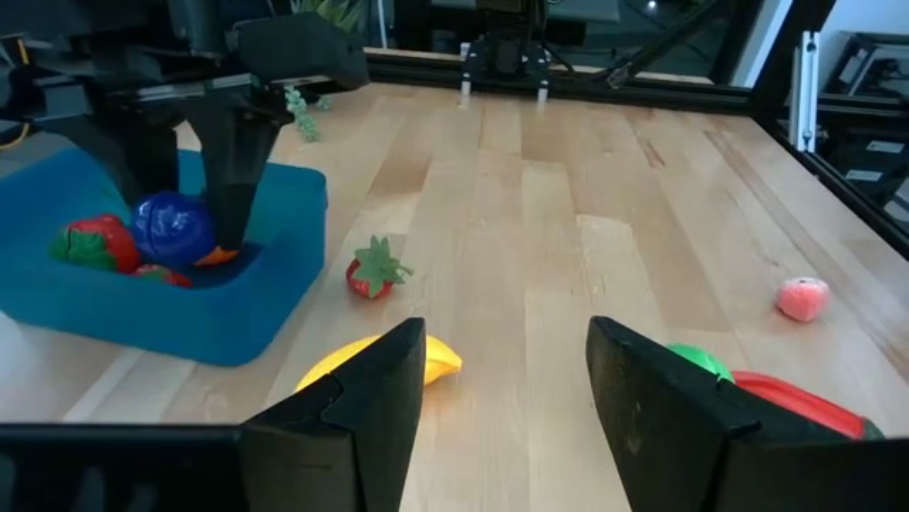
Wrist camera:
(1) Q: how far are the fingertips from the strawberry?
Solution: Around 0.290 meters
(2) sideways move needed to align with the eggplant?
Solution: Left: 0.146 meters
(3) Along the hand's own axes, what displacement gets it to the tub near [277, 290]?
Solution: Left: 0.115 meters, then down: 0.051 meters, then forward: 0.146 meters
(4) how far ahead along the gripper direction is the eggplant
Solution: Around 0.113 meters
